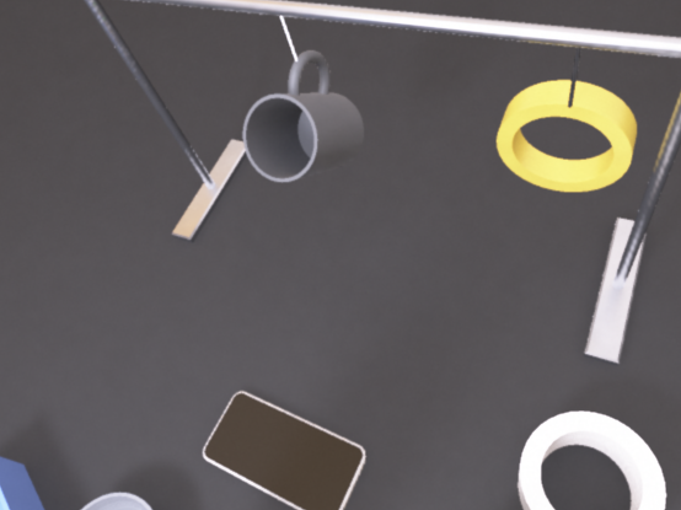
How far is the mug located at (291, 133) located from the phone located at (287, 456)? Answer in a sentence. I'd say 311mm.
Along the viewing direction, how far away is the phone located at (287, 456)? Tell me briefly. 564mm.
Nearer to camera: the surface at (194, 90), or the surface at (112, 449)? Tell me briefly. The surface at (112, 449).
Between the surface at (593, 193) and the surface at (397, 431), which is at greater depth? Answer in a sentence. The surface at (593, 193) is deeper.
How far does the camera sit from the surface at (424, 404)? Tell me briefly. Close to 569mm.
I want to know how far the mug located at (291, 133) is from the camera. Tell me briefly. Maybe 575mm.
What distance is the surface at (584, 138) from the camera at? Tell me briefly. Roughly 689mm.
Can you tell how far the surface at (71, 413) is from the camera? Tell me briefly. 648mm.
